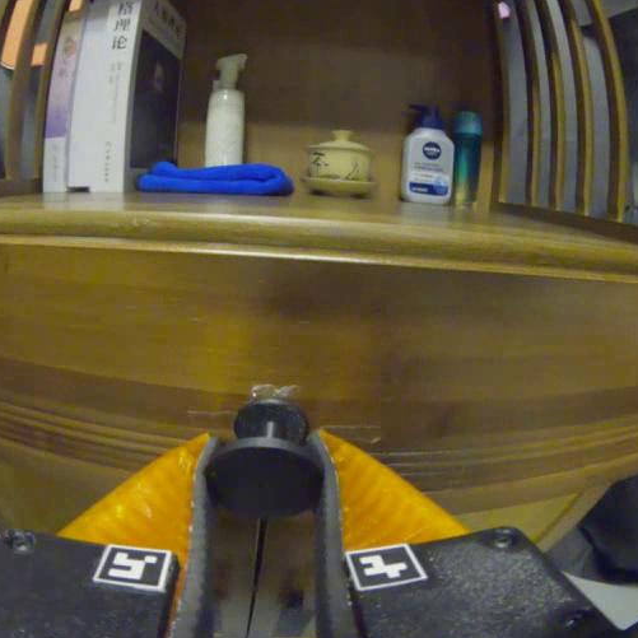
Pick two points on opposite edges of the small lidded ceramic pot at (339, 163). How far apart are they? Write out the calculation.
True size ~ 7.0 cm
Edges: (307, 160), (371, 165)
Apparent size = sqrt((371 - 307)**2 + (165 - 160)**2) = 64 px
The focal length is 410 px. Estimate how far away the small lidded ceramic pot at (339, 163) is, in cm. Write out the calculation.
Depth = focal length * true size / apparent size = 410 * 7.0 / 64 = 44.8 cm
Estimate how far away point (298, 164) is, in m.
0.50
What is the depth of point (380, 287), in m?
0.13
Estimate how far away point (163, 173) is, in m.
0.38
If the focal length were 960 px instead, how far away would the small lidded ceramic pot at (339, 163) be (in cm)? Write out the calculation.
Depth = focal length * true size / apparent size = 960 * 7.0 / 64 = 105.0 cm
